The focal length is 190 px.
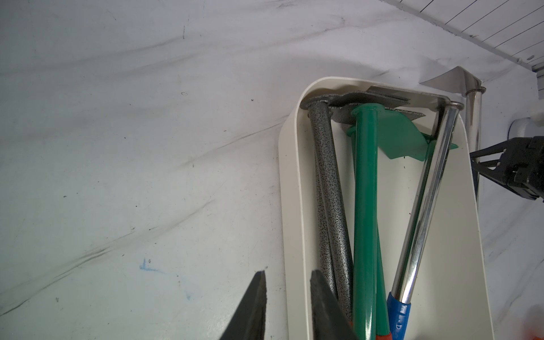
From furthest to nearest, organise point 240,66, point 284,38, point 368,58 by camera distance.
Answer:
point 368,58, point 284,38, point 240,66

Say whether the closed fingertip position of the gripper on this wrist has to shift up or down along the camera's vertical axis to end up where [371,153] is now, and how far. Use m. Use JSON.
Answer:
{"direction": "up", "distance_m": 0.067}

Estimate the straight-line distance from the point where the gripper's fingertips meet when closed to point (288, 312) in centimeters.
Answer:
15.3

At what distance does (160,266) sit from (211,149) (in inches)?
4.95

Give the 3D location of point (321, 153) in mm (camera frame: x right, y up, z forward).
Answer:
(45, 18, 207)

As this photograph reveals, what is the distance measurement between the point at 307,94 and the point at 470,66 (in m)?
0.454

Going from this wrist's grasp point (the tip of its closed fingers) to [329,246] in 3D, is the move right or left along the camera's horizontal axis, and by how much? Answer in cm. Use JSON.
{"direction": "right", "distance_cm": 5.7}

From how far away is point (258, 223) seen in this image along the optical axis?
231 mm

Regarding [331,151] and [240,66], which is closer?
[331,151]

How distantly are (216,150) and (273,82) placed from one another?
0.116 m

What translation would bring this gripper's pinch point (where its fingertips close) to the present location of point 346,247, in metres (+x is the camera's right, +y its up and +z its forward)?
(0.071, -0.026, 0.109)

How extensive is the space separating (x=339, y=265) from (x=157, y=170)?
0.215m

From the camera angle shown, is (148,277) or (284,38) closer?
(148,277)

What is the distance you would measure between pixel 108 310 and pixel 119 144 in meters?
0.147

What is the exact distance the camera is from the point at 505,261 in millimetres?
391

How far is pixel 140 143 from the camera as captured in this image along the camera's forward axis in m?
0.199

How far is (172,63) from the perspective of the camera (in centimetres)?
21.7

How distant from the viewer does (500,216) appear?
0.398 metres

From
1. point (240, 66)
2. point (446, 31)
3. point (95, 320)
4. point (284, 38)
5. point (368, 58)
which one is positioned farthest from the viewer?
point (446, 31)

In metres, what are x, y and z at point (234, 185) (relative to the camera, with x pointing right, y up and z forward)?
(-0.054, -0.017, 0.227)

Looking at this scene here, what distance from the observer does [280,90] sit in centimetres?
25.9

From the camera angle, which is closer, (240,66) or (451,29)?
(240,66)

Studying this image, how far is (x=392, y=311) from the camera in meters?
0.238

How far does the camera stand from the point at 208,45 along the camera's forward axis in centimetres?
23.3

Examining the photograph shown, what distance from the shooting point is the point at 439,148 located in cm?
23.2

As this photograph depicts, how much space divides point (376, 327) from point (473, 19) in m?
0.589

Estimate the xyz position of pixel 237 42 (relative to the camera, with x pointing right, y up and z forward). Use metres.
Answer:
(-0.055, 0.155, 0.245)
